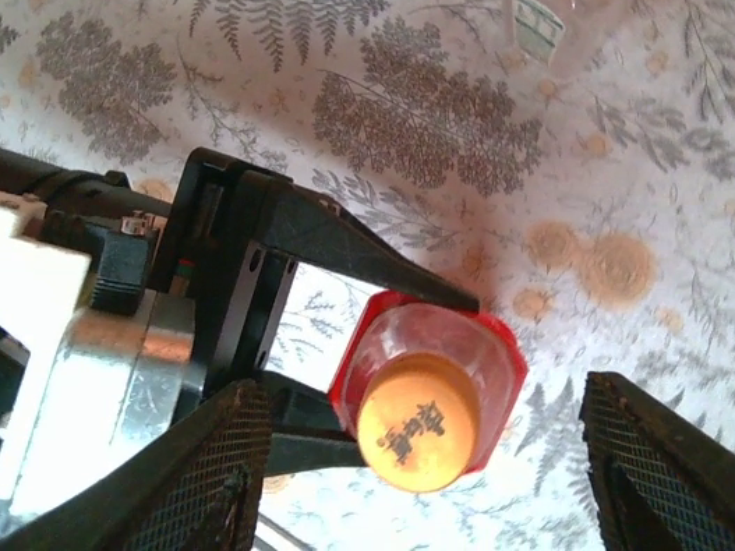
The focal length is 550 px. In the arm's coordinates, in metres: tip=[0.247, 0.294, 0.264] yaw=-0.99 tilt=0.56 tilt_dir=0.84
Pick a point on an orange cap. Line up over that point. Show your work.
Orange cap: pixel (416, 421)
Spot straight below the gripper: (448, 364)
Offset right in the image ≈ -0.007 m
Offset up in the image ≈ -0.013 m
Image right, in the arm's axes = (cos(yaw), sin(yaw)) = (cos(-0.99), sin(-0.99)) = (0.549, -0.836)
Image up, in the arm's axes = (-sin(yaw), cos(yaw)) = (0.836, 0.549)
Move = offset right · image right + offset up · image up = -0.007 · (0.549, -0.836) + (-0.013) · (0.836, 0.549) = (-0.015, -0.001) m
Goal = tip + move = (0.247, 0.294) + (-0.015, -0.001) = (0.232, 0.293) m
Distance to move = √((-0.015)² + (-0.001)²) = 0.015 m
Lined up before moving (within 0.02 m)? 0.015 < 0.02, so yes
